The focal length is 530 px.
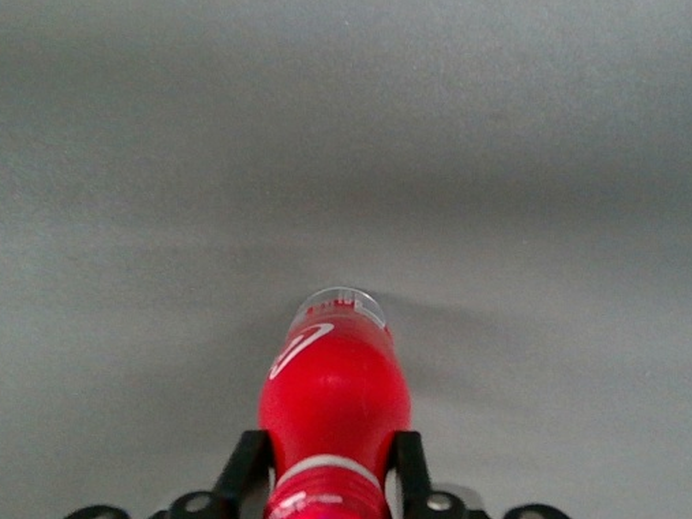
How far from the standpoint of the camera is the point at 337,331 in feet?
0.566

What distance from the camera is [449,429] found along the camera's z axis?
0.281m

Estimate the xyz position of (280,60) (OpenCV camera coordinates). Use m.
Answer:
(-0.032, -0.097, 0.262)

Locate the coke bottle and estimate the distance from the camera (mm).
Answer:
[335,388], 144 mm

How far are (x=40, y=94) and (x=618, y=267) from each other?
0.307 m

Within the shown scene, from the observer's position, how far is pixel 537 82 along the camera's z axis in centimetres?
26.1

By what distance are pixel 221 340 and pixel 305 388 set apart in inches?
5.58

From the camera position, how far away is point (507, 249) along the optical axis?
0.887ft

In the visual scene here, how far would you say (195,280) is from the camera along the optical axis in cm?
27.4

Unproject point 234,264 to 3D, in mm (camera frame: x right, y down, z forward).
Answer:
(-58, 3, 273)

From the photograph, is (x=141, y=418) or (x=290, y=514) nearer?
(x=290, y=514)

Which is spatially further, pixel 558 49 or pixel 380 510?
pixel 558 49

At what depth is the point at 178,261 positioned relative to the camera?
0.896ft

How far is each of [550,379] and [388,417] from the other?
0.545 feet

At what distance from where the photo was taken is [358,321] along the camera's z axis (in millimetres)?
192

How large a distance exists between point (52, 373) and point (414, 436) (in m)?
0.225

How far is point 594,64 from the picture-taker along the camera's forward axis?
0.853 feet

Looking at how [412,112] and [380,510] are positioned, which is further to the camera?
[412,112]
